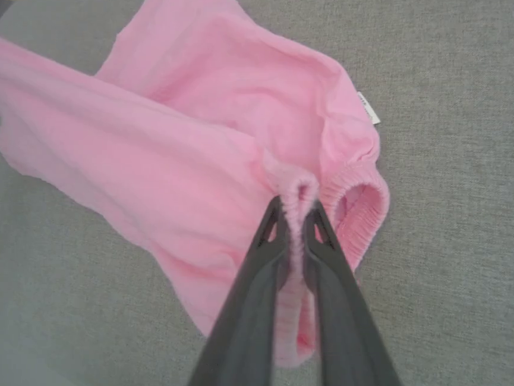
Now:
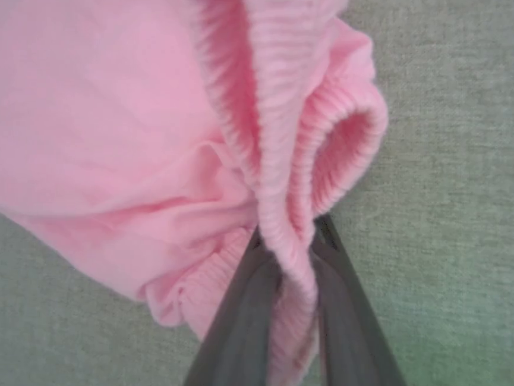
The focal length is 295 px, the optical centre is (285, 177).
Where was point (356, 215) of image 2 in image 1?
[402, 231]
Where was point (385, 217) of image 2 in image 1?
[419, 233]
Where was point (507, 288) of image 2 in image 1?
[488, 279]
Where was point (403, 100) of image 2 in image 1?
[432, 167]
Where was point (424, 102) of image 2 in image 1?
[445, 169]
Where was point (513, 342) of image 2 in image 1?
[491, 311]
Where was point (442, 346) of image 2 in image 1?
[449, 311]
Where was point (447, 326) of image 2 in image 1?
[452, 299]
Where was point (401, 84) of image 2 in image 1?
[432, 157]
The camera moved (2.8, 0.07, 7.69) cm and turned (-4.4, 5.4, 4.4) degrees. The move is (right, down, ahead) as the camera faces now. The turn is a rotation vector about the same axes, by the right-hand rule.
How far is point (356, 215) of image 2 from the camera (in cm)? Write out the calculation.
Match in image 1: (402, 231)
Lens distortion: small
Without the rotation = (402, 231) rotated by (4.4, -5.4, -4.4) degrees = (373, 199)
Parallax in x = 373 - 356 = 17 px
Pixels from centre = 373 - 285 = 88 px
Depth = (focal length * move right - pixels from centre * move ahead) / parallax = (295 * 2.8 - 88 * 7.69) / 17 = (826 - 676.72) / 17 = 149.28 / 17 = 8.8 cm
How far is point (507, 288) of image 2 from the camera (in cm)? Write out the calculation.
Match in image 1: (488, 279)
Lens distortion: small
Without the rotation = (488, 279) rotated by (4.4, -5.4, -4.4) degrees = (452, 236)
Parallax in x = 452 - 507 = -55 px
Pixels from centre = 452 - 285 = 167 px
Depth = (focal length * move right - pixels from centre * move ahead) / parallax = (295 * 2.8 - 167 * 7.69) / (-55) = (826 - 1284.23) / (-55) = -458.23 / (-55) = 8.3 cm
